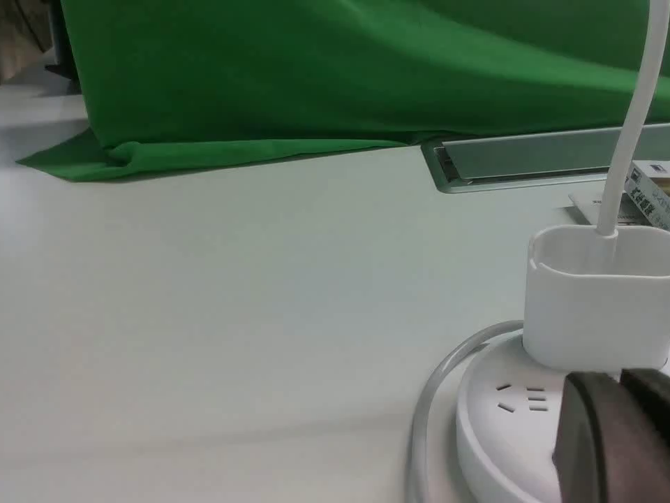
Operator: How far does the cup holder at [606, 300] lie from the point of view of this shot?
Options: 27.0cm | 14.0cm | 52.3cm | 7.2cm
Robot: 27.0cm
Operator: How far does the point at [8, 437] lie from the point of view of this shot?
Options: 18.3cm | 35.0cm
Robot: 35.0cm
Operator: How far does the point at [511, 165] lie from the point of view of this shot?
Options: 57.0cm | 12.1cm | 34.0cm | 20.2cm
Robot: 57.0cm
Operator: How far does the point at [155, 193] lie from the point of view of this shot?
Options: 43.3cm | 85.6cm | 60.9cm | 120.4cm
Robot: 60.9cm
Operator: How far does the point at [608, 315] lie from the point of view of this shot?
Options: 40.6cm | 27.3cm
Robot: 27.3cm
